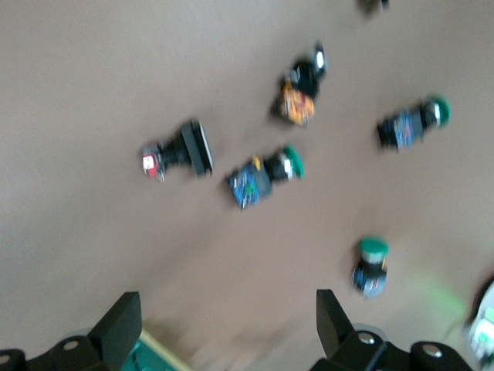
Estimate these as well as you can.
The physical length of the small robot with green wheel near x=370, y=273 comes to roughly 3 inches.
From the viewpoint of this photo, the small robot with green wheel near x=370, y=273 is 16 inches away.
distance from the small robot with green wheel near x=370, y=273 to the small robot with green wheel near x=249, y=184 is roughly 9 inches
